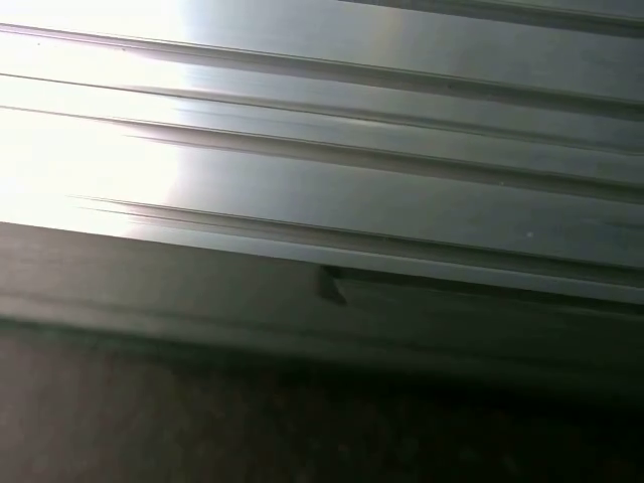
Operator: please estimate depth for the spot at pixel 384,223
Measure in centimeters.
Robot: 20.6 centimetres
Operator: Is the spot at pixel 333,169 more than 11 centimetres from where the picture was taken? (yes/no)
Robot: Yes
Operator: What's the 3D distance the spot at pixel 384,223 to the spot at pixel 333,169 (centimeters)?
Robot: 3.8 centimetres
